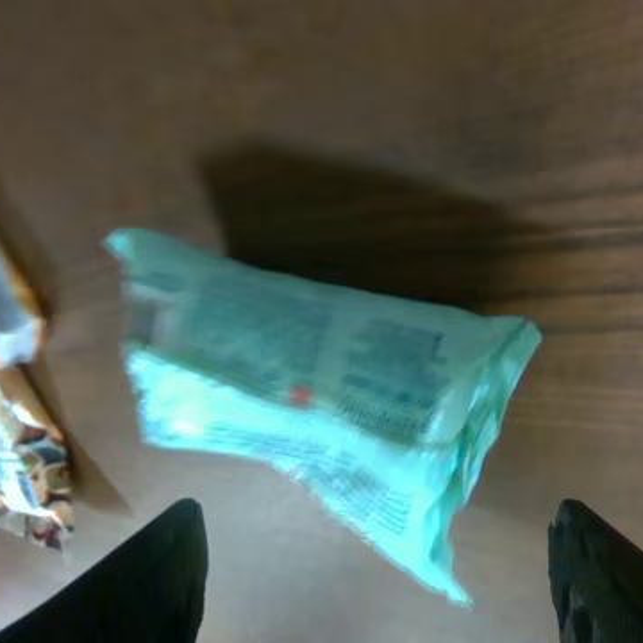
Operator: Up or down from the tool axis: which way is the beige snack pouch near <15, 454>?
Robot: down
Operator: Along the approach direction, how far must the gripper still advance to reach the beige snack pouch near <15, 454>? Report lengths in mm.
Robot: 179
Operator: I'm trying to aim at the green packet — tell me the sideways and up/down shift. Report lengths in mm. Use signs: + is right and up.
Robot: [-8, 3]
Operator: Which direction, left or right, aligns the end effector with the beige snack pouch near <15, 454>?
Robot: left
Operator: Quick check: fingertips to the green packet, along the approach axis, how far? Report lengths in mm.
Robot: 42
